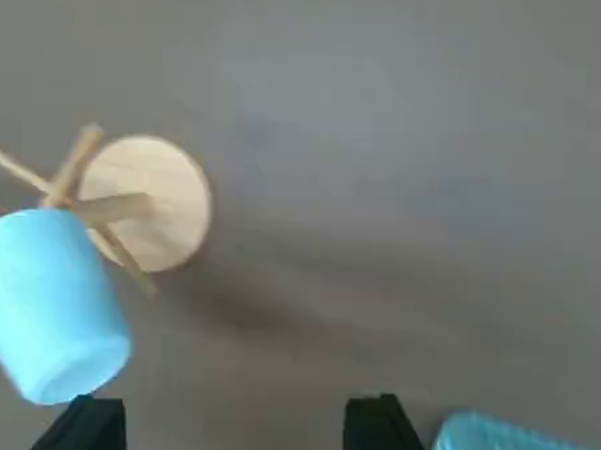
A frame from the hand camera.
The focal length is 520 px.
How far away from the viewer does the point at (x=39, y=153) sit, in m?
approximately 0.57 m
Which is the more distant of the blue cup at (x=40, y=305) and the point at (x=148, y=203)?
the point at (x=148, y=203)
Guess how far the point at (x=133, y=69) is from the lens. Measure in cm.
approximately 56 cm
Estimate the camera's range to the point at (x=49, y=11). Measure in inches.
approximately 22 in
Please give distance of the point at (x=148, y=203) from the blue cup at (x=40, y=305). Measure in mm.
approximately 308 mm
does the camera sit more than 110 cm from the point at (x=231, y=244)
no
